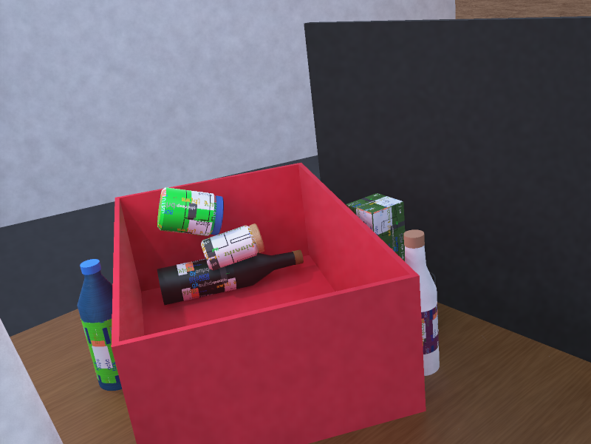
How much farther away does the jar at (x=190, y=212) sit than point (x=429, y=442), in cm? My estimate is 35.5cm.
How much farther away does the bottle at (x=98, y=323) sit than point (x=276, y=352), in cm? My estimate is 18.5cm.
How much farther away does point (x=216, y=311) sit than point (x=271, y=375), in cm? My estimate is 42.5cm.
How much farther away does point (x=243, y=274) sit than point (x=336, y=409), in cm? My estimate is 42.1cm.
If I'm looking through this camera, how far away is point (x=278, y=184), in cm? Looks like 137.6cm.
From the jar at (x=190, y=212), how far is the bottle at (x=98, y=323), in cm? That's roughly 29.7cm.
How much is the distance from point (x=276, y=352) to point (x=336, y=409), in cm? About 13.3cm, straight-line.
